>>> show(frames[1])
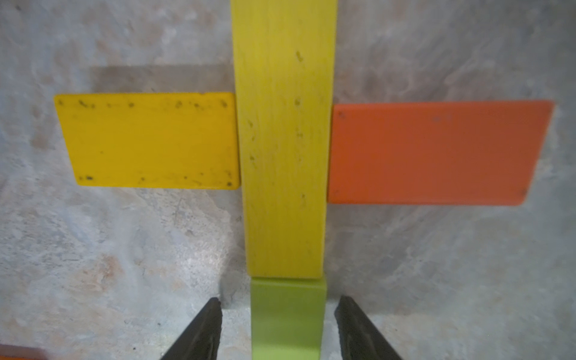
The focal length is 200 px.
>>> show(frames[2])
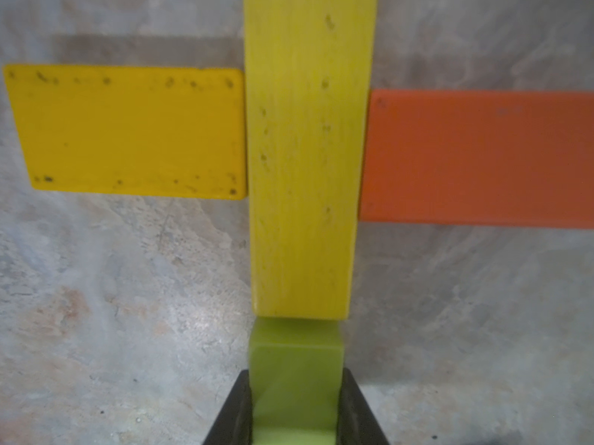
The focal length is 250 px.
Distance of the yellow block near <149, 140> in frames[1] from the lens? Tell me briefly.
Estimated at 6.6 cm.
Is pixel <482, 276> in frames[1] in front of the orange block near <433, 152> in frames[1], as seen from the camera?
No
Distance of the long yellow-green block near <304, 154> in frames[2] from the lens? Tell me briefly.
Roughly 6.4 cm from the viewpoint.
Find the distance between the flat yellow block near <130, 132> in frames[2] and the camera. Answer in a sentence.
The camera is 6.6 cm from the flat yellow block near <130, 132> in frames[2].
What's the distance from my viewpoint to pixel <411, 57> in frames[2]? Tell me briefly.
Roughly 7.2 cm from the viewpoint.
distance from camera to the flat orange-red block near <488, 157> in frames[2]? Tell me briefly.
Estimated at 6.3 cm.
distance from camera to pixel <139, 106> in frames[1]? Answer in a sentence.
I'd say 6.4 cm.
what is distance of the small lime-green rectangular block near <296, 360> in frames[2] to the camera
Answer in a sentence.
It's about 7.3 cm away.
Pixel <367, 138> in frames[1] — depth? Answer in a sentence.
Pixel <367, 138> in frames[1] sits about 6.4 cm away.
